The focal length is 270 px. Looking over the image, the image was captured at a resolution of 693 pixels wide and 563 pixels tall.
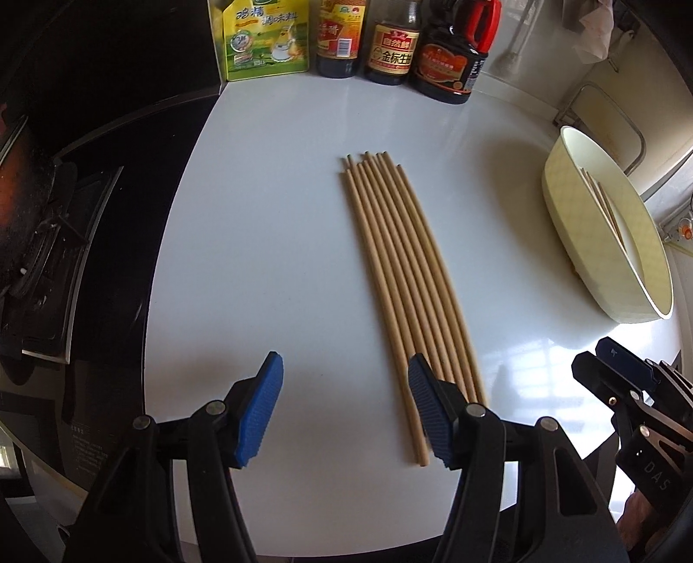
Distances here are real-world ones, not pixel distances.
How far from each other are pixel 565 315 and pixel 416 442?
195 mm

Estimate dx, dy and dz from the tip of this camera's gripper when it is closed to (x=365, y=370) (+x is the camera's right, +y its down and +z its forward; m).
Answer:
(0.013, 0.017, 0.035)

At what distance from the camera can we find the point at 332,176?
220mm

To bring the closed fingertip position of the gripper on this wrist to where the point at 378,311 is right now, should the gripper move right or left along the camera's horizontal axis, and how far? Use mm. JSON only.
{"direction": "right", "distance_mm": 23}

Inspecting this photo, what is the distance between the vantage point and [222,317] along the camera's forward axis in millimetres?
168

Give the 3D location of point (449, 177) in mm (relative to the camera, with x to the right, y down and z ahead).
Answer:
(106, -114, 238)

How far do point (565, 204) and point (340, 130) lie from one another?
10.10 inches

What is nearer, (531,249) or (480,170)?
(531,249)

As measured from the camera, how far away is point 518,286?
20.1cm

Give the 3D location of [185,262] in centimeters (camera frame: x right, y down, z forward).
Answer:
(-12.4, -2.2, 17.9)

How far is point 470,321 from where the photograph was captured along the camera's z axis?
0.606 feet

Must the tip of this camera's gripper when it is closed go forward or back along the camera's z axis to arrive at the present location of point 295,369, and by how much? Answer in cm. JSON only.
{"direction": "forward", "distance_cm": 3.1}

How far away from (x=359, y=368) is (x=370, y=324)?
3.1 centimetres

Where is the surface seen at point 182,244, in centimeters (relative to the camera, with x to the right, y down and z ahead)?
(-13.2, -3.7, 18.4)

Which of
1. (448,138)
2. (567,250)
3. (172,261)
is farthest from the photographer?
(448,138)

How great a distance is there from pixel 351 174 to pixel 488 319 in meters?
0.168

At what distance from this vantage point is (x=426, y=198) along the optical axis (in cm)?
22.2

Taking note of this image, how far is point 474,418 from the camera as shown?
6.9cm

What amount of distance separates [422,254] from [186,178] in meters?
0.229

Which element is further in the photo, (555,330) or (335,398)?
(555,330)

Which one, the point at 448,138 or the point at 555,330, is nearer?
the point at 555,330

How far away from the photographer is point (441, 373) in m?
0.165

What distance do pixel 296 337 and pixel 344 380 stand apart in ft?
0.138

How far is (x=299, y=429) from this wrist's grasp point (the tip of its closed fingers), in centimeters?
6.2

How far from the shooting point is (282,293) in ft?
0.585

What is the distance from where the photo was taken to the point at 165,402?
0.141m

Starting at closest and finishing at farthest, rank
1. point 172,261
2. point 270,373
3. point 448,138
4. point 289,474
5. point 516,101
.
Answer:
point 270,373
point 289,474
point 172,261
point 448,138
point 516,101
